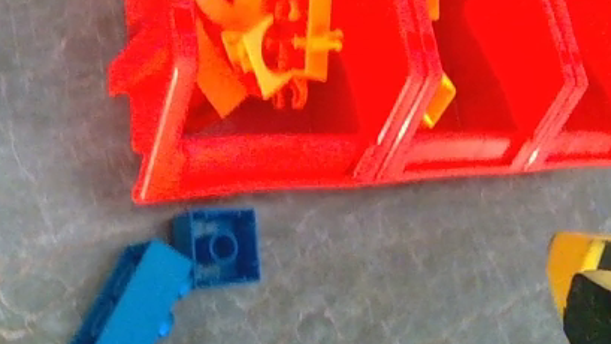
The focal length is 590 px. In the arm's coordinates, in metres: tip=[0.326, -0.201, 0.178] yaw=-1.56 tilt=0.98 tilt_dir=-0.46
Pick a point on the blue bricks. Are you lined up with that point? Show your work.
Blue bricks: at (218, 246)
Going straight down, the gripper lands at: (31, 315)
Error right in the picture ≈ 0.070 m
Error up in the picture ≈ 0.029 m
Picture right, in the arm's axes = (cos(yaw), sin(yaw)) = (cos(-1.56), sin(-1.56)) = (0.011, -1.000)
Picture up, in the arm's axes = (-sin(yaw), cos(yaw)) = (1.000, 0.011)
Move = error right * picture right + error up * picture up = 0.070 * (0.011, -1.000) + 0.029 * (1.000, 0.011) = (0.030, -0.070) m
Target = tip + move = (0.326, -0.201) + (0.030, -0.070) = (0.356, -0.271) m
Distance to move = sqrt(0.030^2 + (-0.070)^2) = 0.076 m
Lined up (within 0.02 m)? 0.076 >= 0.02, so no
